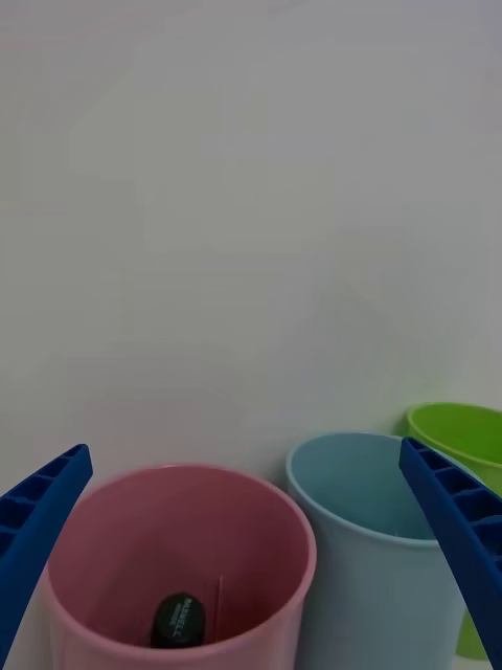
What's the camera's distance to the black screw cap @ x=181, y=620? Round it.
about 28 cm

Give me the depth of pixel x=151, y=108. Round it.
about 28 cm

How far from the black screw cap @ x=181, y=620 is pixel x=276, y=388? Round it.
about 20 cm

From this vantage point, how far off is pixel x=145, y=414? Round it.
about 34 cm

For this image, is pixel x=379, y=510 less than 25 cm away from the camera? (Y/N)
N

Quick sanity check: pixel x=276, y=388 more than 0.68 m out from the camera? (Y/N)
N

